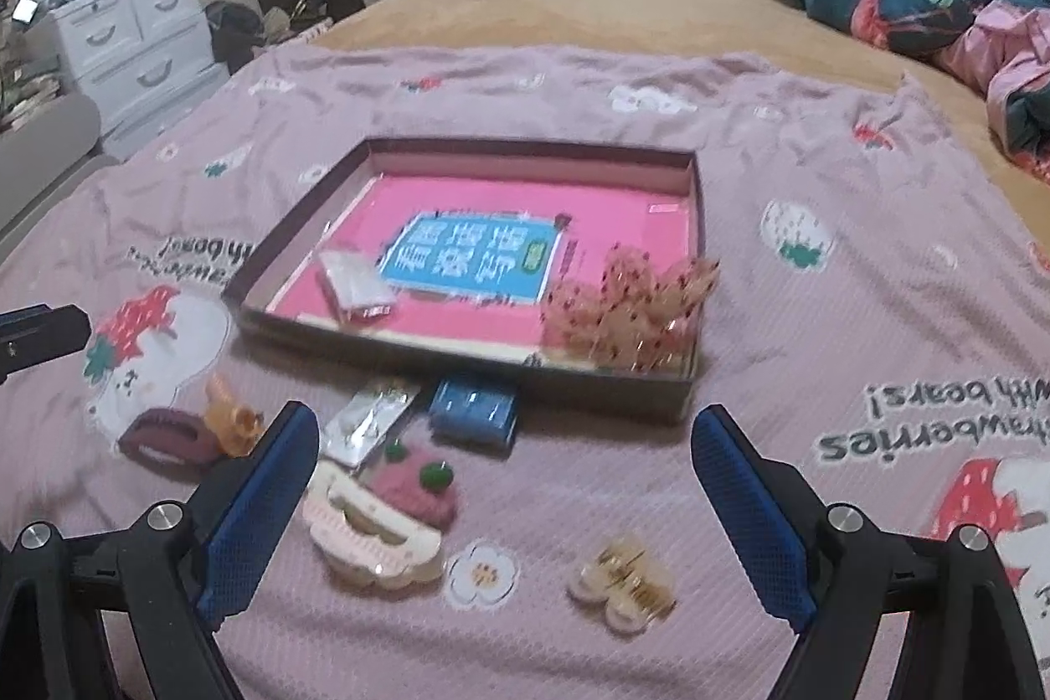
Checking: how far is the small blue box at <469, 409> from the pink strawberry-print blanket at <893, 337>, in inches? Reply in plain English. Measured point to point, the small blue box at <469, 409> and the pink strawberry-print blanket at <893, 337> are 10.6 inches apart.
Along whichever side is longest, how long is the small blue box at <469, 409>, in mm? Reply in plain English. At its longest, the small blue box at <469, 409> measures roughly 45 millimeters.
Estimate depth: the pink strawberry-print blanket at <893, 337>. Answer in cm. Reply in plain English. The range from the camera to the pink strawberry-print blanket at <893, 337> is 26.0 centimeters.
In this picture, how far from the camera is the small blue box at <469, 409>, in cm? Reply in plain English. The distance between the lens and the small blue box at <469, 409> is 25.7 centimeters.
